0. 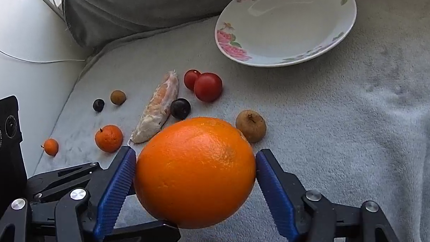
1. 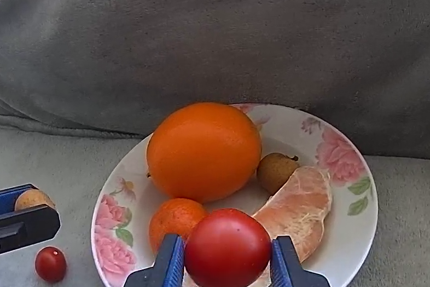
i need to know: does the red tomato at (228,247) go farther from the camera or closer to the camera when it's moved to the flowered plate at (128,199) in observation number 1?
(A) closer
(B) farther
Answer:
B
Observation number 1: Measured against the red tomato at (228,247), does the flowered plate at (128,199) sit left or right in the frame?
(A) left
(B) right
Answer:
A
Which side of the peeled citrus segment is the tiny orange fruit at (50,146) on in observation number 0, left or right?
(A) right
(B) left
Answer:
B
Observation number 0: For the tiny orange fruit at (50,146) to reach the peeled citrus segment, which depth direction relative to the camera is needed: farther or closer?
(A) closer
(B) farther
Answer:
A
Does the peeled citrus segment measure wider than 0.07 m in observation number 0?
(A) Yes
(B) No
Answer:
B
